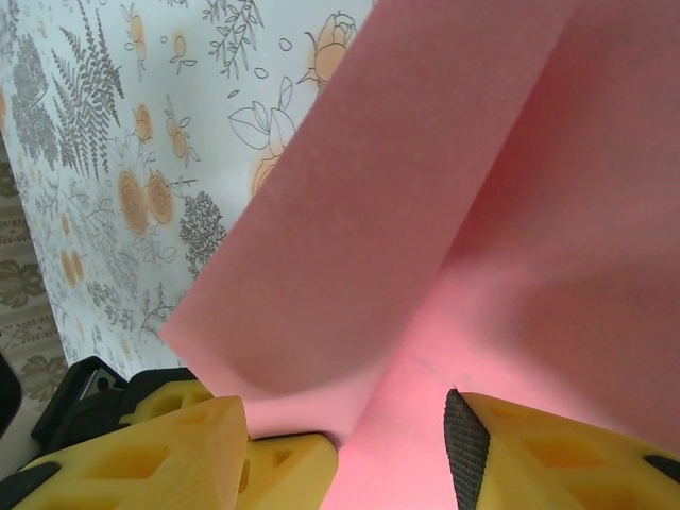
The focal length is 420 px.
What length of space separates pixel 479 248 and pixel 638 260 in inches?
1.30

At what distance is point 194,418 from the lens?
0.258ft

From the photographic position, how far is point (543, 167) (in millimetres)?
89

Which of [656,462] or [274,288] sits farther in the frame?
[274,288]

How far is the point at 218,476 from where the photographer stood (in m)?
0.07

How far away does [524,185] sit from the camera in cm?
9.2

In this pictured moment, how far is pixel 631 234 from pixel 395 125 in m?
0.05

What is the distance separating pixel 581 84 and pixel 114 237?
0.975ft

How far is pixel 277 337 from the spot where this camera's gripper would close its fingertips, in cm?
2.4

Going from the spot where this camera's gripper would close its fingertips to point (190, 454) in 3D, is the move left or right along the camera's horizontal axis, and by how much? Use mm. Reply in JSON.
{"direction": "left", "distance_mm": 25}

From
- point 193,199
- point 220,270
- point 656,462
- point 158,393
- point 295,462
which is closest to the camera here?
point 656,462

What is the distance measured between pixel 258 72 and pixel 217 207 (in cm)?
6.4

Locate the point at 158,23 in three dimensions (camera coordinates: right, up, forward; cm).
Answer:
(-8.2, 10.3, 18.3)

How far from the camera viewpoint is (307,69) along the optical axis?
0.13 m

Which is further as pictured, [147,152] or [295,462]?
[147,152]

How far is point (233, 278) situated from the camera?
0.09 meters

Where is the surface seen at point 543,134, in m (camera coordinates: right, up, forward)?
(0.042, 0.025, 0.087)

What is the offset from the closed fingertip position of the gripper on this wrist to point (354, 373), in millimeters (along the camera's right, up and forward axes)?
(2, 4, 16)

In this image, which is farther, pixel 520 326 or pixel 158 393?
pixel 158 393

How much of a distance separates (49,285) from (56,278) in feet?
0.16

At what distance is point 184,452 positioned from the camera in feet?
0.21

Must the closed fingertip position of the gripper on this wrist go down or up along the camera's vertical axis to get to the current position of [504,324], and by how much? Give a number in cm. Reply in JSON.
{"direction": "up", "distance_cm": 1.8}

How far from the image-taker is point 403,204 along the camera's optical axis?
0.08 m

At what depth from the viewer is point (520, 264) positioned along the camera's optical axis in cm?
9.7

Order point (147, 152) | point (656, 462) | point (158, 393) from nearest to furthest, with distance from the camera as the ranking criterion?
point (656, 462), point (158, 393), point (147, 152)

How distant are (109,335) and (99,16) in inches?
9.86

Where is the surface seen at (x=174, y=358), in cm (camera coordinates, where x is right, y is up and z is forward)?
(-10.8, -6.6, 26.4)
